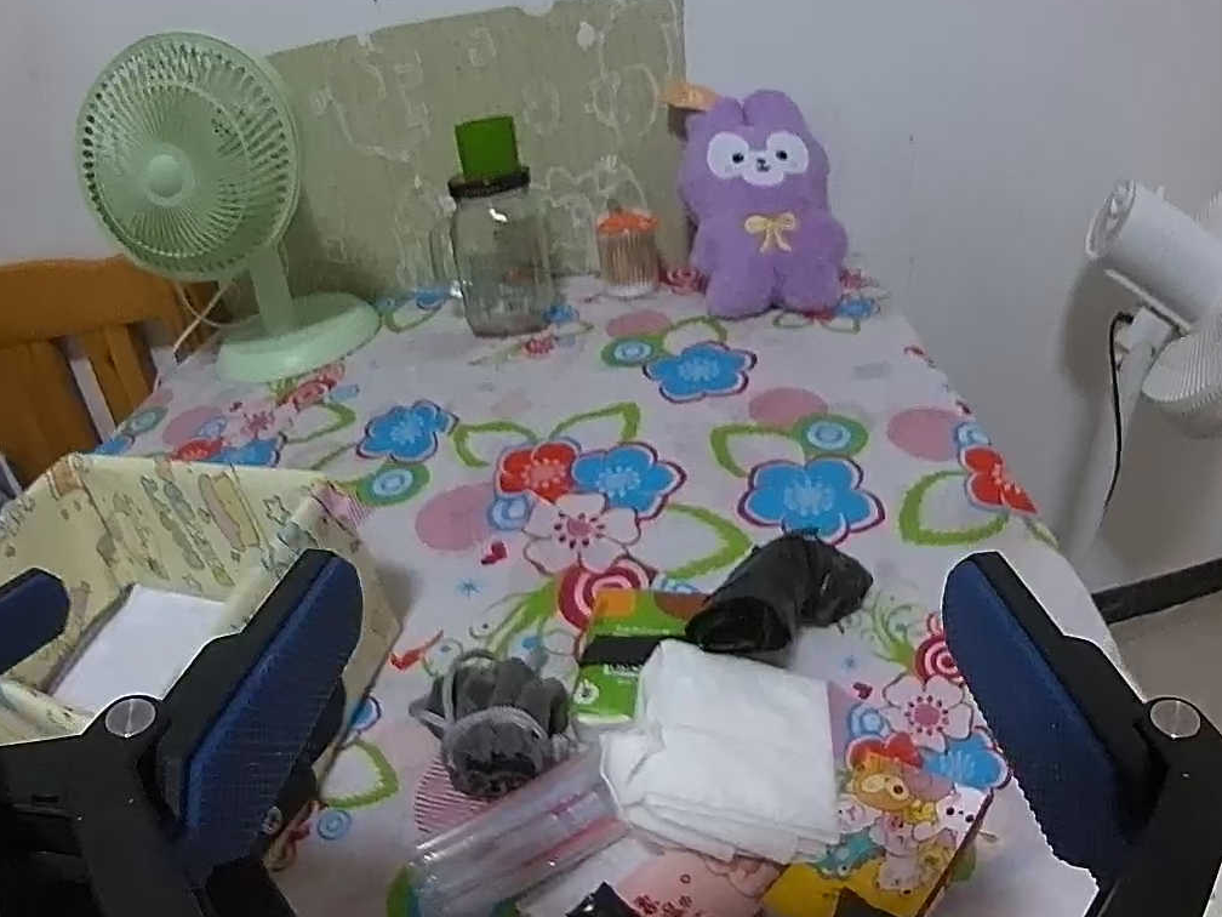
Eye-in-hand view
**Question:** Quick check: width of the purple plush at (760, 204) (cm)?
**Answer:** Maybe 12.9 centimetres.

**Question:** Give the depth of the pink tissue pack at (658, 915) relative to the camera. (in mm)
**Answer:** That's 190 millimetres.

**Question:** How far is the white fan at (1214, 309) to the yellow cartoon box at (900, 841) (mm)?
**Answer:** I get 652 millimetres.

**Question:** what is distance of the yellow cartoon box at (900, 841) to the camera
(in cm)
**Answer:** 19.9 centimetres.

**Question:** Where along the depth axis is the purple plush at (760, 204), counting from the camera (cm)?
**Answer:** It's 63.2 centimetres away.

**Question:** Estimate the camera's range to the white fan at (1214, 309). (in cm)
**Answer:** The camera is 59.1 centimetres from the white fan at (1214, 309).

